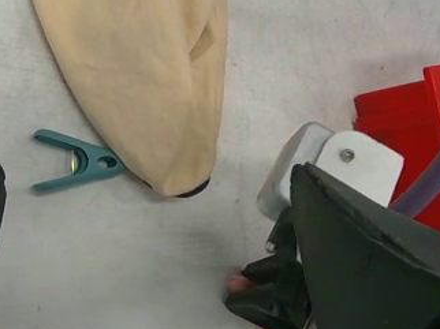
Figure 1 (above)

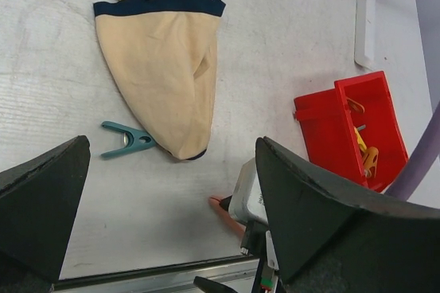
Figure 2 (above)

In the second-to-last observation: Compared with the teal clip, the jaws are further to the right in the image.
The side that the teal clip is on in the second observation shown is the left.
